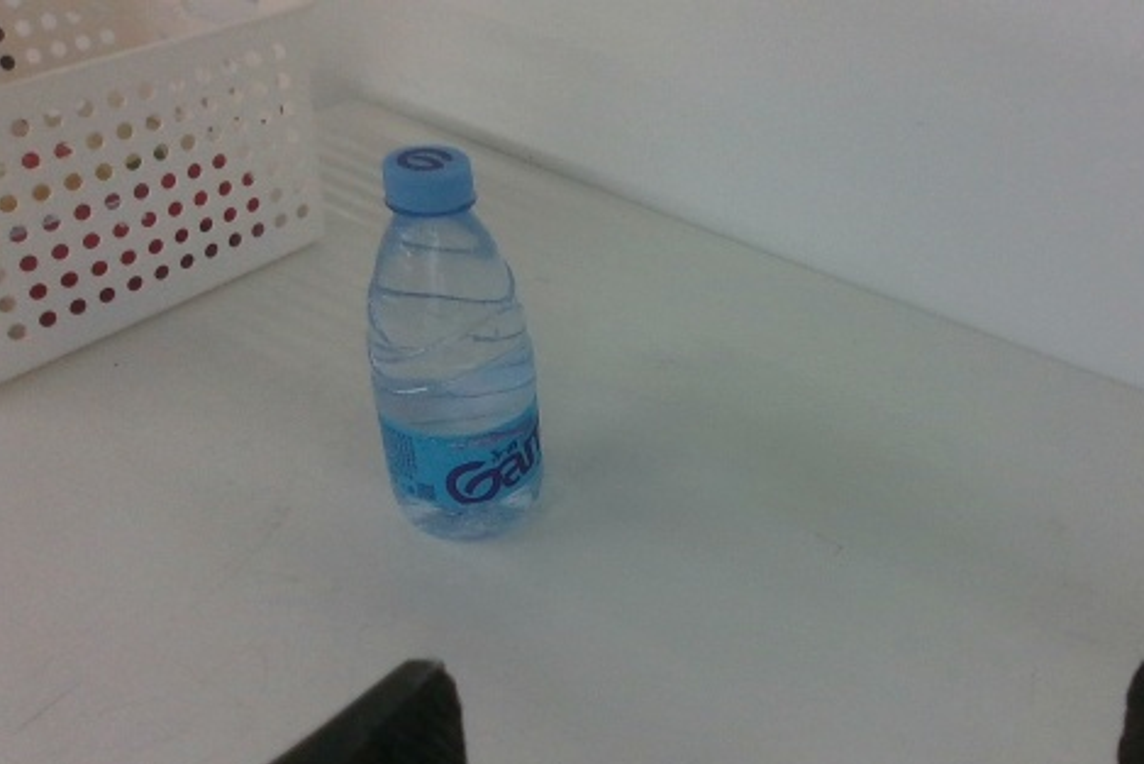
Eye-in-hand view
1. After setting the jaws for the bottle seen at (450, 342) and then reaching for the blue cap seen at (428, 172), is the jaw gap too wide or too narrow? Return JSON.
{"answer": "too wide"}
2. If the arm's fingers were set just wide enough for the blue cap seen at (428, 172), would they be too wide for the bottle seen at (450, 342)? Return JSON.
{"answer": "no"}
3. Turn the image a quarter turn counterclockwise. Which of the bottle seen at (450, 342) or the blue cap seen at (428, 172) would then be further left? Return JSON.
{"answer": "the blue cap"}
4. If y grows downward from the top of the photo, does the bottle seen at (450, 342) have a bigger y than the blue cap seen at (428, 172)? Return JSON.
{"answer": "yes"}
